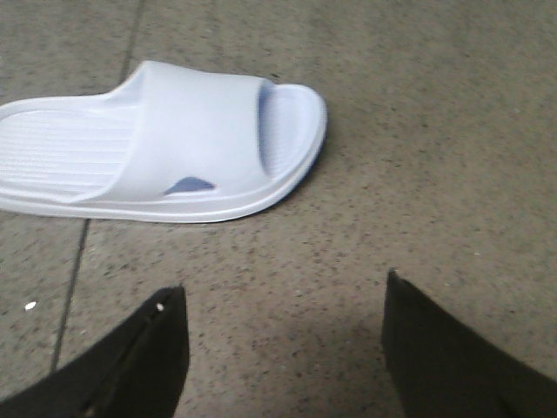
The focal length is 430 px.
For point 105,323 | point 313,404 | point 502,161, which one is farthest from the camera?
point 502,161

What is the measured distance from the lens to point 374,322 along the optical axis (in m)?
0.253

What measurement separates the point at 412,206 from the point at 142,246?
0.594ft

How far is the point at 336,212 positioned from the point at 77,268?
0.170 metres

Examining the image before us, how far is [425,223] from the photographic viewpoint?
0.284 meters

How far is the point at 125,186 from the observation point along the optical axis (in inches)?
10.14

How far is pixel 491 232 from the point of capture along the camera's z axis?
0.919 feet

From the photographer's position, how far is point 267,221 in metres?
0.286

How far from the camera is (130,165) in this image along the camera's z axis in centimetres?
25.3

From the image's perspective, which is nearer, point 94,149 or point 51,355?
point 51,355

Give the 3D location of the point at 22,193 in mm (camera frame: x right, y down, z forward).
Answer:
(-159, -3, 271)

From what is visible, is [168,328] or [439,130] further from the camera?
[439,130]

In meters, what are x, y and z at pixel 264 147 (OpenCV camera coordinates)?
(-0.008, -0.034, 0.282)

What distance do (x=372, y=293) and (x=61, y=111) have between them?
0.243 meters

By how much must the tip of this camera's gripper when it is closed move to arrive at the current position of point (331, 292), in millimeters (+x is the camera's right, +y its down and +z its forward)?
(31, 25, 146)

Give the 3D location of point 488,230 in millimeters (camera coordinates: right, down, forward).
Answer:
(139, 20, 281)

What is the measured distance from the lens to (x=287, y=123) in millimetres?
297

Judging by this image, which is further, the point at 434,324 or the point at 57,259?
the point at 57,259

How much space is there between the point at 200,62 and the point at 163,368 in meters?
0.306

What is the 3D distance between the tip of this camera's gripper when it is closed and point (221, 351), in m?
0.145

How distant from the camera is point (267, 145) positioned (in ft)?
0.937

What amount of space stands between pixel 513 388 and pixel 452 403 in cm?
1.3

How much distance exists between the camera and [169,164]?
0.846 feet

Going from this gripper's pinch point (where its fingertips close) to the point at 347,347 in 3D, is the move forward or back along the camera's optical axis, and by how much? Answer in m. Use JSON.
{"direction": "forward", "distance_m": 0.130}

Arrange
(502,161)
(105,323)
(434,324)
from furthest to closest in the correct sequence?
(502,161) → (105,323) → (434,324)

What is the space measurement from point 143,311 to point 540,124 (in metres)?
0.331

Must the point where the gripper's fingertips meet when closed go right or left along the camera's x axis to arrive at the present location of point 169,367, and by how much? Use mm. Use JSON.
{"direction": "left", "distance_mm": 28}
